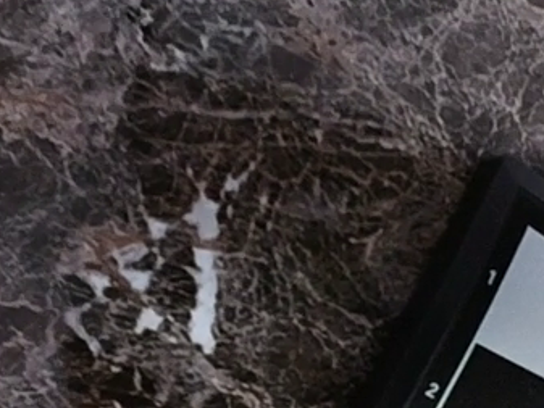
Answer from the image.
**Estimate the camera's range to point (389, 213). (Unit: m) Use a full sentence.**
Measured from the camera, point (389, 213) is 0.144 m away.

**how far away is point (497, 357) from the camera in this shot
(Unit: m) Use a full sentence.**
The camera is separated from point (497, 357) by 0.130 m.

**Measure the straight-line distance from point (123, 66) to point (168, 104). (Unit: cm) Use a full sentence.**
The actual distance between point (123, 66) and point (168, 104) is close to 1.6 cm.

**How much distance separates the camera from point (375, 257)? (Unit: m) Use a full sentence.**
In this image, the depth of point (375, 257) is roughly 0.143 m.

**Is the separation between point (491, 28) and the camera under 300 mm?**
yes

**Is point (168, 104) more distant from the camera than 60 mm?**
yes

